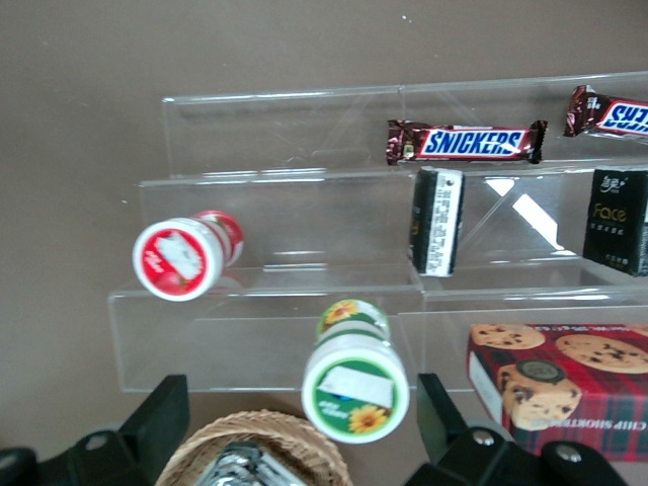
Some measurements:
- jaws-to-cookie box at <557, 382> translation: right 129 millimeters, down 25 millimeters and forward 44 millimeters
